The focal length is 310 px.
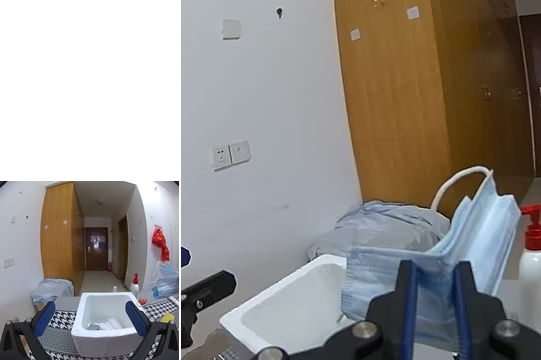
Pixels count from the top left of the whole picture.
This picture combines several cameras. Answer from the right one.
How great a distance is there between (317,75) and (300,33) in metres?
0.242

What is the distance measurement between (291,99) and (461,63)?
0.913 meters

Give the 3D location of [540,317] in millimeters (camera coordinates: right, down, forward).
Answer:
(215, 175, 313)

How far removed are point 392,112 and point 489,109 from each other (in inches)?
32.31

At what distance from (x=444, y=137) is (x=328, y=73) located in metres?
0.716

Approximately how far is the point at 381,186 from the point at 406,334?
5.440 feet

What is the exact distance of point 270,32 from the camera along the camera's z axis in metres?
1.307

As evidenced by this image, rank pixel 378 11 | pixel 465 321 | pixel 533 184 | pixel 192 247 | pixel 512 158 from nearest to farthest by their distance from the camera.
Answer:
pixel 465 321, pixel 192 247, pixel 378 11, pixel 512 158, pixel 533 184

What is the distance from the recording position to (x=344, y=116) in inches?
67.72

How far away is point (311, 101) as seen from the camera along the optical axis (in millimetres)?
1531

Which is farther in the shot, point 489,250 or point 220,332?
point 220,332

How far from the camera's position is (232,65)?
1.182m

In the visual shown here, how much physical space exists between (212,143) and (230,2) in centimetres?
61.3

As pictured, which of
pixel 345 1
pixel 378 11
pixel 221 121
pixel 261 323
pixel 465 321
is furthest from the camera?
pixel 345 1

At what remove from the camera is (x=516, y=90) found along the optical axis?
2696 millimetres

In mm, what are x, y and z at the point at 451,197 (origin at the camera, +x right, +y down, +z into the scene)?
(444, 88, 1489)

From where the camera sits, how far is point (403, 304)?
0.087 metres

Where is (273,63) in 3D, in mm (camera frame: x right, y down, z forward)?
(-430, -532, 1342)

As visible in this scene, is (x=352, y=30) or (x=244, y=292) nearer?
(x=244, y=292)

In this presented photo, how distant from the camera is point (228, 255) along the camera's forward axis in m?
1.181

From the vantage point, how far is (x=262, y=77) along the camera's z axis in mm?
1303

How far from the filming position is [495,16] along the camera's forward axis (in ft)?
7.180

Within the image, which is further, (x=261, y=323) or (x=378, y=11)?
(x=378, y=11)
